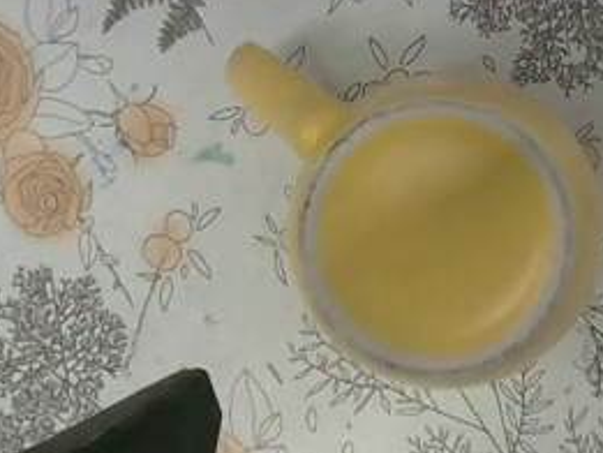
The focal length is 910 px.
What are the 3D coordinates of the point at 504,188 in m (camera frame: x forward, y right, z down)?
(0.176, 0.040, -0.008)

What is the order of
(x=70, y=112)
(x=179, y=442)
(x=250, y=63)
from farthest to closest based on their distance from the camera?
(x=70, y=112), (x=250, y=63), (x=179, y=442)

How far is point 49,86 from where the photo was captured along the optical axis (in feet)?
1.005

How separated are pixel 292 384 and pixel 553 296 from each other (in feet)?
0.433

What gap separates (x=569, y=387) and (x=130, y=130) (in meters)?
0.160

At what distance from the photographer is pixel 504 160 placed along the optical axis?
0.176 metres

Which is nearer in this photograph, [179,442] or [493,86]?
[179,442]

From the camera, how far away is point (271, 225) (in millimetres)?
292

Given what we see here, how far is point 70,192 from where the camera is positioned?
306 mm

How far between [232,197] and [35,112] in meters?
0.068

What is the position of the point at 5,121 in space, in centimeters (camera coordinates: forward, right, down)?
(31.0, -9.2, -3.3)

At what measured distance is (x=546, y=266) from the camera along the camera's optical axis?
175mm

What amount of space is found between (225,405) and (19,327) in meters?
0.071

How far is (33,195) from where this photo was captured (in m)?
0.309

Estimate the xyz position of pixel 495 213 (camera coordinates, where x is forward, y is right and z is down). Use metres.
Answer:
(0.178, 0.039, -0.003)

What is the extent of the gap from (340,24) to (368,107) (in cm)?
10.8

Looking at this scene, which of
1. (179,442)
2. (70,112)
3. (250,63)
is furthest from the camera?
(70,112)

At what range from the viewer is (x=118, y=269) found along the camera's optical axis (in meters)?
0.303

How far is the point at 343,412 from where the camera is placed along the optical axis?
0.946 ft

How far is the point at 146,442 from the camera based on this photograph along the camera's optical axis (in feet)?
0.406
